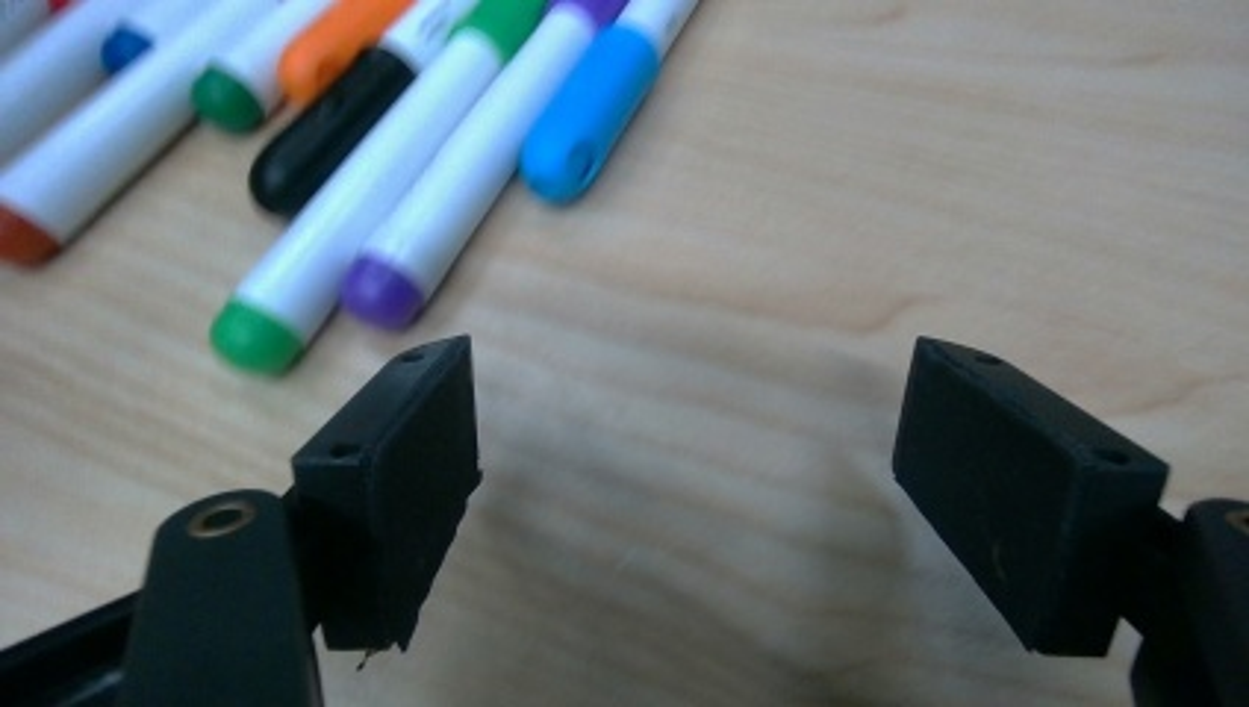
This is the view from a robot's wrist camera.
To push the purple cap at pixel column 378, row 299 toward the light-blue marker at pixel column 578, row 128, should I put my hand on the left or right side of the purple cap at pixel column 378, row 299, as seen from the camera?

Left

To set a cup at the far left of the pair in the image, next to which object should it go, the purple cap at pixel column 378, row 299 or the light-blue marker at pixel column 578, row 128?

The purple cap

Cropping slivers off the image's lower edge, which object is lost sooner, the light-blue marker at pixel column 578, row 128 or the purple cap at pixel column 378, row 299?

The purple cap

Using the usual image convention with the origin at the top-left corner, which has a greater row index: the light-blue marker at pixel column 578, row 128 or the purple cap at pixel column 378, row 299?

The purple cap

